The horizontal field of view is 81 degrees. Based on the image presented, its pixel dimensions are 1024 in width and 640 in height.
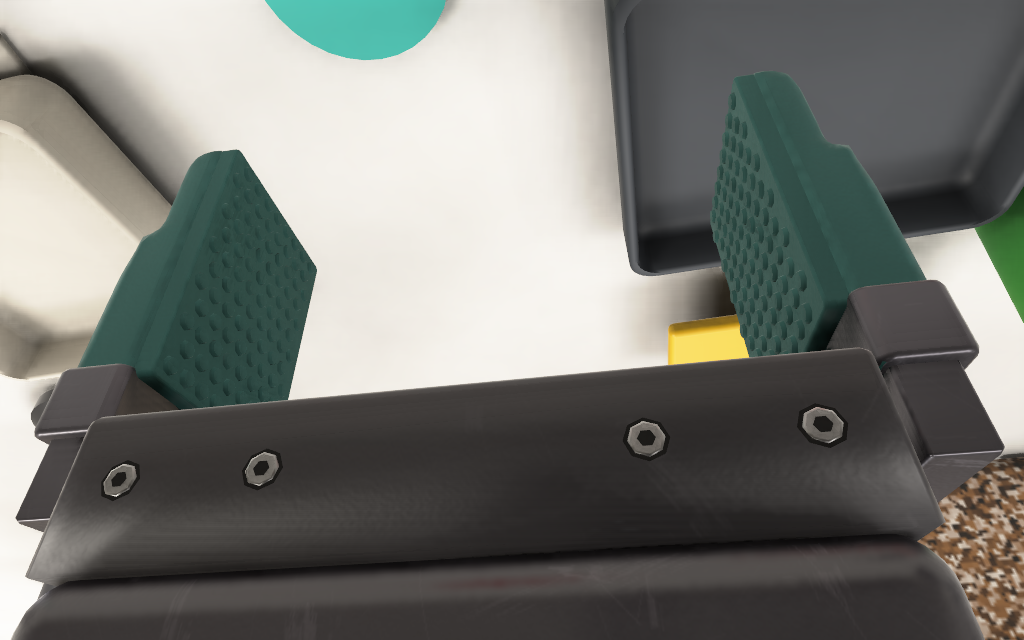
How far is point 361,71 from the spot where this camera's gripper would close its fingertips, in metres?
0.103

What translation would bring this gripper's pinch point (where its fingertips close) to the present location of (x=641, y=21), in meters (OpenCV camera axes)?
(0.044, -0.063, 0.054)

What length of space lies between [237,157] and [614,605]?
107 mm

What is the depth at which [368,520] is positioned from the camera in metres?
0.063

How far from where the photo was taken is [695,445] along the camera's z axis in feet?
0.203

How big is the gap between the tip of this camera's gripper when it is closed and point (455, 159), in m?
0.111

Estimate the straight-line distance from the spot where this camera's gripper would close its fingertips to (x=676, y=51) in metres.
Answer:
0.102

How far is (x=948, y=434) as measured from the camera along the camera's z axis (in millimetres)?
66

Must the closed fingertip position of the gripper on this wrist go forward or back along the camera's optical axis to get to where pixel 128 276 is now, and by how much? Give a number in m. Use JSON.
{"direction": "back", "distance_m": 0.028}

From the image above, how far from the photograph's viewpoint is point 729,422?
63 millimetres

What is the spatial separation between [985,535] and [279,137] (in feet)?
1.837

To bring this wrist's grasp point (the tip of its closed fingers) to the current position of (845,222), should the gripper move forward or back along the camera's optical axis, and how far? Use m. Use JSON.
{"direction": "back", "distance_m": 0.045}

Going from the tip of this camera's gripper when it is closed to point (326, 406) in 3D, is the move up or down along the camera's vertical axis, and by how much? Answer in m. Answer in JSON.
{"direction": "down", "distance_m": 0.039}

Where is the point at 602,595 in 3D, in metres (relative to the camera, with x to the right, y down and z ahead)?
(0.008, 0.025, 0.054)

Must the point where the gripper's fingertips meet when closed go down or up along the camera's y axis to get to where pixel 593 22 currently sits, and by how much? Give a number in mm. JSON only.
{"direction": "up", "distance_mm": 66}

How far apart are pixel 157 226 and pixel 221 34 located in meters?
0.079

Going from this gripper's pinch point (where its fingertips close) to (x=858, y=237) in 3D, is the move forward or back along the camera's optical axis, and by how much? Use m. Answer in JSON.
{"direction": "back", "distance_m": 0.047}

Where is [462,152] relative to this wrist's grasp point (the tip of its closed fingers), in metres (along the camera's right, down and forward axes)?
(-0.015, -0.036, 0.102)

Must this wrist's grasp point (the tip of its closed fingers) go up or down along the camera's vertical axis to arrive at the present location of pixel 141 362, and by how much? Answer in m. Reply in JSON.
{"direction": "down", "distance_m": 0.035}

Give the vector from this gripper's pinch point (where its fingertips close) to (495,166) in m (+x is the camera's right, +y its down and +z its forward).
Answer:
(-0.002, -0.032, 0.107)
